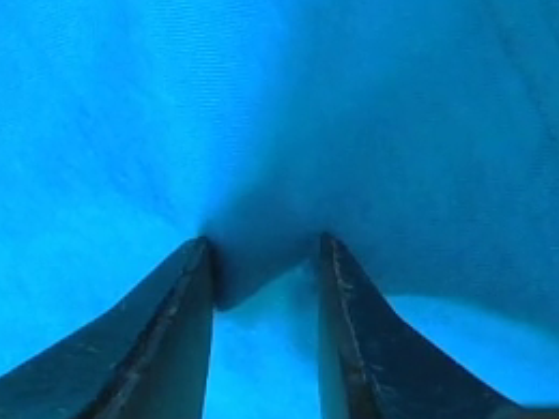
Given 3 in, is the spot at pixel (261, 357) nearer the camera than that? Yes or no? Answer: no
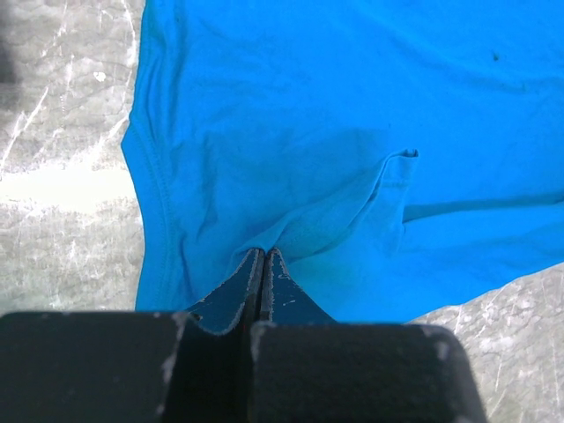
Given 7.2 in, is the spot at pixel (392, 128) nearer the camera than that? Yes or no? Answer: no
